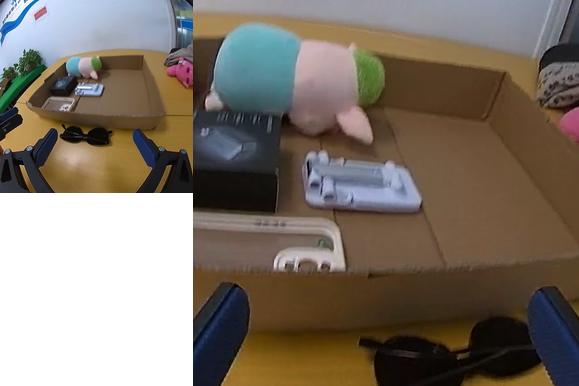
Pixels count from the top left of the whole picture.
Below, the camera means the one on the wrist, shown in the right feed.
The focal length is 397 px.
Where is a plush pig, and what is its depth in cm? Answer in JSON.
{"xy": [288, 87], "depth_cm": 38.9}
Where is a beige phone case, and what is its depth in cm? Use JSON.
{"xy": [249, 240], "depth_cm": 29.2}
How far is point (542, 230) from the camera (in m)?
0.393
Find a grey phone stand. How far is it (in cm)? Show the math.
Pixel: (363, 181)
Edges: (302, 179), (417, 187)
Size in pixels = √((417 - 302)² + (187 - 179)²) = 115 px
Real size ≈ 10.9 cm
Depth = focal length × real size / size in pixels = 397 × 10.9 / 115 = 37.6 cm
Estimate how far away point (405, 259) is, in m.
0.319
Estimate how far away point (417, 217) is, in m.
0.367
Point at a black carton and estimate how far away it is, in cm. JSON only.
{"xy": [224, 159], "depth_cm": 29.4}
